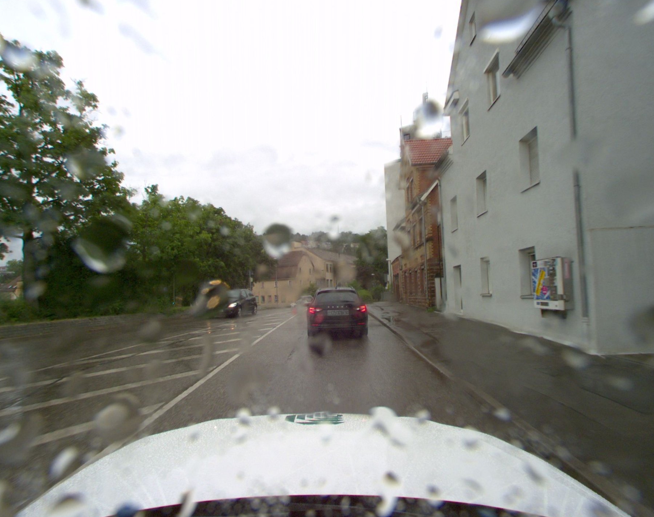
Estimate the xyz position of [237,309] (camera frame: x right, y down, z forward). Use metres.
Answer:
(-4.88, 2.73, 18.79)

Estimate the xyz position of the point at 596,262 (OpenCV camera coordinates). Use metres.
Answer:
(4.81, 0.09, 6.63)

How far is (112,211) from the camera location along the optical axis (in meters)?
14.7

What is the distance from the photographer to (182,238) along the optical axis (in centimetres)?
1897

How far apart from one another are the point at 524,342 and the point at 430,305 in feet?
35.8

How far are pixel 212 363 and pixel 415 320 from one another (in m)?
8.42

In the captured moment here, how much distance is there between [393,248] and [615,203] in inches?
1512

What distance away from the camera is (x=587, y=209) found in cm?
682

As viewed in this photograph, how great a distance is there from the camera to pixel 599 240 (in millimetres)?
6686

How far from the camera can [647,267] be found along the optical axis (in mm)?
6579

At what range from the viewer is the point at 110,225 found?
17.5m

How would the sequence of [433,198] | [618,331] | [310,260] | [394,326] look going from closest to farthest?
[618,331]
[394,326]
[433,198]
[310,260]

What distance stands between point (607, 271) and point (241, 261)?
86.1 feet

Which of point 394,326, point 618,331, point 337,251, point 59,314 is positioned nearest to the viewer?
point 618,331

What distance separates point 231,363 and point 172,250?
13778 mm

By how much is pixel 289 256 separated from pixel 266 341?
68.2 m

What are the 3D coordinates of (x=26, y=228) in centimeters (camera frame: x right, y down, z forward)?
(-1146, -111, 1294)

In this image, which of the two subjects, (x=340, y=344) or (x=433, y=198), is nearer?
(x=340, y=344)

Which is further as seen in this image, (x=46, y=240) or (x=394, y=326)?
(x=46, y=240)

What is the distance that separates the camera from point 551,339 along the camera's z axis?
301 inches

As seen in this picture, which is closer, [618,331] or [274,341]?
[618,331]

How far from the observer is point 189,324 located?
48.5ft

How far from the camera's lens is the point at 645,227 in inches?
262
